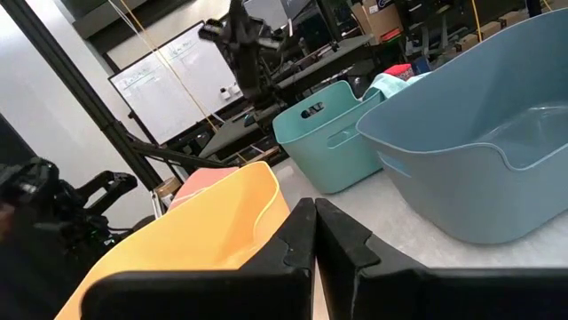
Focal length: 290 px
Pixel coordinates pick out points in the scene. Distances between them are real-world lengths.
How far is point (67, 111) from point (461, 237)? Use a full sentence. The distance of point (67, 111) from point (461, 237) is about 3.83 meters.
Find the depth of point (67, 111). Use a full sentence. The scene depth at point (67, 111) is 3.06 meters.
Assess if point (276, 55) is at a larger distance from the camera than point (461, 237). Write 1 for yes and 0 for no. 1
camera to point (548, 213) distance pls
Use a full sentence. The distance between the lens and point (548, 213) is 0.23 meters.
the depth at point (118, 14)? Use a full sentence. By my estimate, point (118, 14) is 3.11 meters from the camera.
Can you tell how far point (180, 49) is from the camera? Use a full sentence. The camera is separated from point (180, 49) by 2.91 meters.
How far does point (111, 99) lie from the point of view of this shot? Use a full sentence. The distance between the lens and point (111, 99) is 3.21 meters.
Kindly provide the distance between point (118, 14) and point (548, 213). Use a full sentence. The estimated distance from point (548, 213) to point (118, 14) is 3.91 meters.
